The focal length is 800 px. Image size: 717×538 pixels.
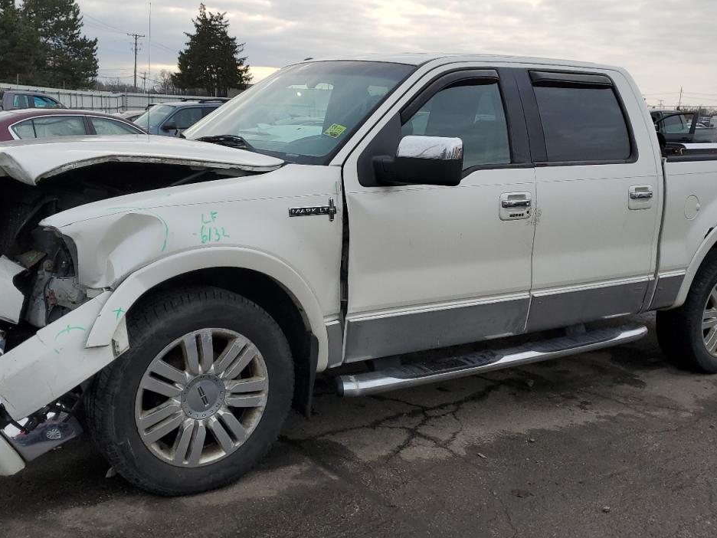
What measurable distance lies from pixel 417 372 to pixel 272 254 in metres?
1.00

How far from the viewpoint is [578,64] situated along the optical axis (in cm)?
471

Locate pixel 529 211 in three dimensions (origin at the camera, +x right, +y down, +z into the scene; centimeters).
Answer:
(90, -30, 416)

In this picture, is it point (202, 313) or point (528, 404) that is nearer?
point (202, 313)

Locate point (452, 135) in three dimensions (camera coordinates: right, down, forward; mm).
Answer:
(485, -691, 4085)

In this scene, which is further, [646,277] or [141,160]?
[646,277]

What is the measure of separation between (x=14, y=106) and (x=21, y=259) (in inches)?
786

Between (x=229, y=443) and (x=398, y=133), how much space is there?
1622 millimetres

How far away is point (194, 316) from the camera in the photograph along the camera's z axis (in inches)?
126

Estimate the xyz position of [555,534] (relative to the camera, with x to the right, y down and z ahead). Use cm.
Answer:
(80, 108, 329)

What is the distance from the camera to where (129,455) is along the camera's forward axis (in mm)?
3180

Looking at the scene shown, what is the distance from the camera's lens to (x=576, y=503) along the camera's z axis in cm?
355

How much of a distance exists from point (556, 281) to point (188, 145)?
2130 millimetres

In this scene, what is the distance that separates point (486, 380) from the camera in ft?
16.8

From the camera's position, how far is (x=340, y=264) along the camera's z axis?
3621 millimetres

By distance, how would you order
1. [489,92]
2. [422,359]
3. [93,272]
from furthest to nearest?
[422,359]
[489,92]
[93,272]

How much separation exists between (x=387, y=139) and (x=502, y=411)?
70.8 inches

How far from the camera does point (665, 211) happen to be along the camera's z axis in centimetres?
480

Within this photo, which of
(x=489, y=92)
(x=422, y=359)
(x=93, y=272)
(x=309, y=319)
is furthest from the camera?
(x=422, y=359)

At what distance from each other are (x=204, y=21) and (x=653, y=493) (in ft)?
256

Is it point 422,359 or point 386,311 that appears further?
point 422,359

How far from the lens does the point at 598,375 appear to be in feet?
17.6

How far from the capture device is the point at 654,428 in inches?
175
